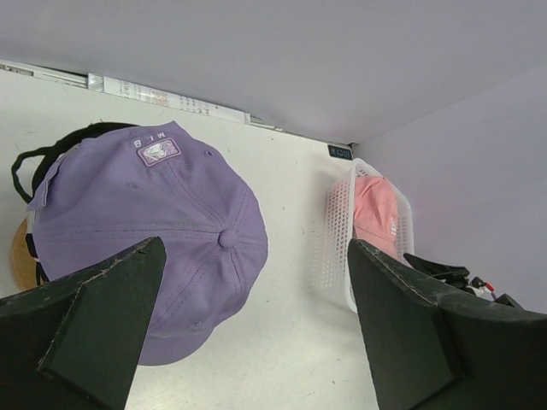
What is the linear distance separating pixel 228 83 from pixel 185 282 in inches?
18.26

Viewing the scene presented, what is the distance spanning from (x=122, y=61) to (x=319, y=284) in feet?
1.825

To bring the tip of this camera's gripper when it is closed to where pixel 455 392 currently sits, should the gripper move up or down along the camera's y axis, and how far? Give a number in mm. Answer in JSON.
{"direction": "down", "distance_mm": 22}

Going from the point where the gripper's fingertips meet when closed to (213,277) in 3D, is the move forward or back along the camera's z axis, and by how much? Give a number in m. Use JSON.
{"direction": "forward", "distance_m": 0.100}

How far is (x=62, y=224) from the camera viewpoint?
0.715 ft

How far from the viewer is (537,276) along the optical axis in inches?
27.69

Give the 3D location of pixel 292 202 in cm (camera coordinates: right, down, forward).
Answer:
(5.6, -1.2, 73.9)

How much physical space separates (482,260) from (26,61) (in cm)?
95.5

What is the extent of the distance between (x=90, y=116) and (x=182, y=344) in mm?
355

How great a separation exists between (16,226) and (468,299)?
18.47 inches

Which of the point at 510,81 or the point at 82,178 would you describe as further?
the point at 510,81

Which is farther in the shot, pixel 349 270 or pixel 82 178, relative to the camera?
pixel 82 178

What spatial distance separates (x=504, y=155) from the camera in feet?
2.446

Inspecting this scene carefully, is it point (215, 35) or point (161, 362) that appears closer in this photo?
point (161, 362)

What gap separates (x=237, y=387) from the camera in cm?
53.4

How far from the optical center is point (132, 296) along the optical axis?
11.5cm

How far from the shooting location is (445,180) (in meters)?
0.835

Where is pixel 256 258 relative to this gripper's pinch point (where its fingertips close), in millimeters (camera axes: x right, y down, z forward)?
(-3, 24, 126)

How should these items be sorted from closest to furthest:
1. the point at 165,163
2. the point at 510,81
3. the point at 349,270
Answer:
the point at 349,270 → the point at 165,163 → the point at 510,81

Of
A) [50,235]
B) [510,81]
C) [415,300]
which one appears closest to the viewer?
[415,300]

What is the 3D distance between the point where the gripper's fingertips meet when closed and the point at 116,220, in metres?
0.115

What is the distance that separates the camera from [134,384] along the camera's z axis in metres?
0.436

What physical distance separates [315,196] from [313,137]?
0.198 metres

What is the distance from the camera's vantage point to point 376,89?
709mm

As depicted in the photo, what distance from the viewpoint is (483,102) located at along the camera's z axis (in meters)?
0.777

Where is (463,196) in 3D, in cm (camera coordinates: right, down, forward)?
(47.6, -3.0, 80.6)

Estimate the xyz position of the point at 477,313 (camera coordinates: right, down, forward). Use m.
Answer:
(0.043, 0.021, 0.067)
